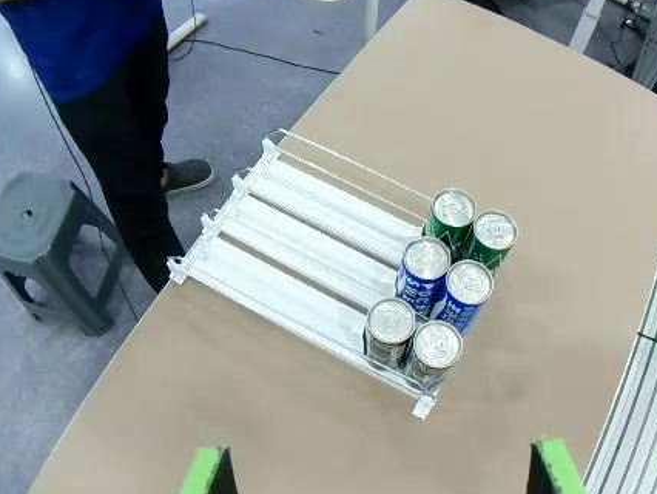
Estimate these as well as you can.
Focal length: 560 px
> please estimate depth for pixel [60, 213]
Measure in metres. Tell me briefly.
It's roughly 1.34 m from the lens.
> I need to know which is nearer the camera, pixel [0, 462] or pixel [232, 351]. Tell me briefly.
Pixel [232, 351] is closer.
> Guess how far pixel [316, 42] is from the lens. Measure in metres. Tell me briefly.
2.23 m.
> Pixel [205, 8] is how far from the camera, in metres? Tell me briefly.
That's 2.34 m.
